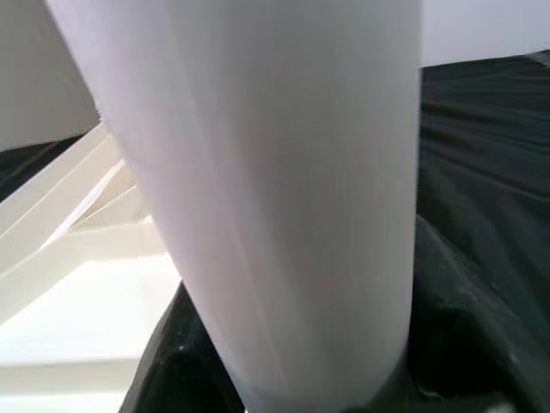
**How far does point 181,31 lie from the point of view of this shot?**
About 38 mm.

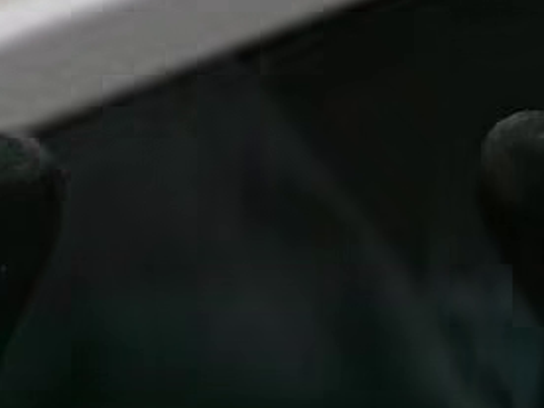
**How far does point 316,255 lie from the point of view of this shot?**
About 202 mm.

